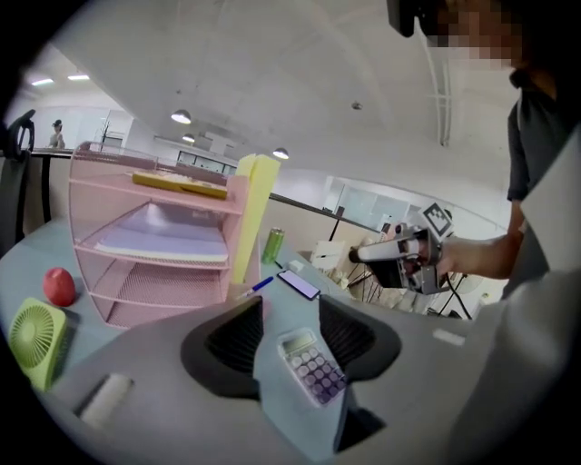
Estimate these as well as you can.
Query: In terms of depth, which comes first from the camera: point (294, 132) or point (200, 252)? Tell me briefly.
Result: Looks like point (200, 252).
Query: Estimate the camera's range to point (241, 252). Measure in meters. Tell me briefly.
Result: Point (241, 252) sits about 0.25 meters away.
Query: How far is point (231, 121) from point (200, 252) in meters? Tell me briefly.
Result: About 6.30 meters apart.
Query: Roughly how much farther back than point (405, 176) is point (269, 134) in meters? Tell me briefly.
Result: My estimate is 2.48 meters.
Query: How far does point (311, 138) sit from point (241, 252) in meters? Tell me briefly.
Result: Roughly 5.63 meters.
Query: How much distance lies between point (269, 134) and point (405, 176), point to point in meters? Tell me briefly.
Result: Best guess: 5.14 meters.
